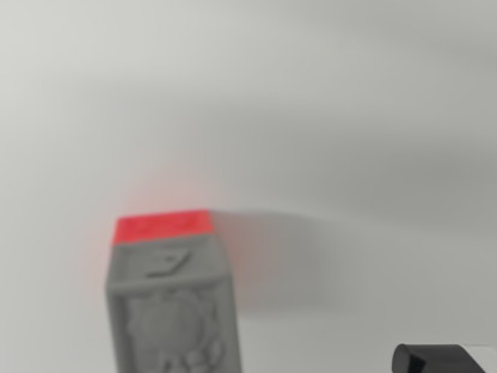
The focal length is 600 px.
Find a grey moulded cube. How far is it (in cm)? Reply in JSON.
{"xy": [171, 282], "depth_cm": 25.4}
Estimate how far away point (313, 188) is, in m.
0.35
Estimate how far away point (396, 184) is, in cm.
35.1
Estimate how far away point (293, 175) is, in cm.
34.9
